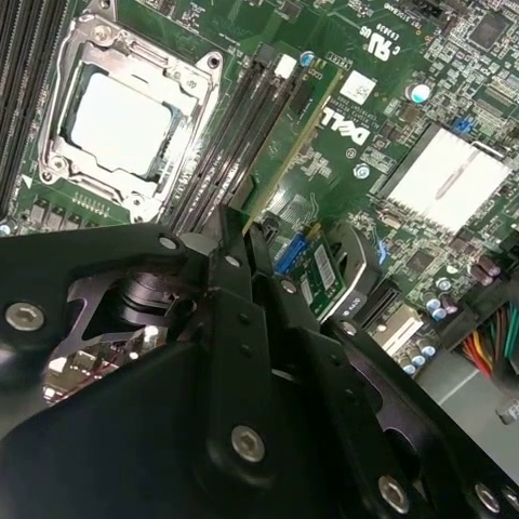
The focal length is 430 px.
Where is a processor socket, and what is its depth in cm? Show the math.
Location: (130, 108)
Opposite edges: (91, 191), (152, 43)
Size in the image = sqrt((152 - 91)^2 + (191 - 43)^2) = 160 px
Real size: about 8.3 cm
Distance = focal length * real size / size in the image = 430 * 8.3 / 160 = 22.3 cm
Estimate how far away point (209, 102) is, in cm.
21.0
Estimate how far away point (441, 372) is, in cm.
26.6
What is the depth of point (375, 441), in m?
0.07
